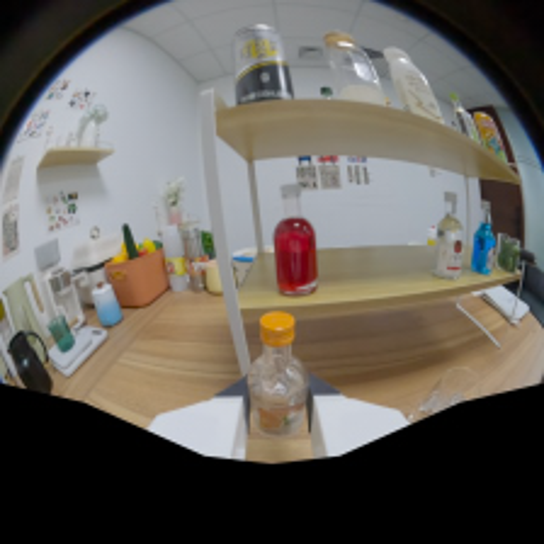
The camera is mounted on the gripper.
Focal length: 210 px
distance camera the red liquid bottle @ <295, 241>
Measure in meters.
0.175m

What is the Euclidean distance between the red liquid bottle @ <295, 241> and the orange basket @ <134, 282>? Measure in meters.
0.547m

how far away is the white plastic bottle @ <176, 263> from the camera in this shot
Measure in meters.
0.628m

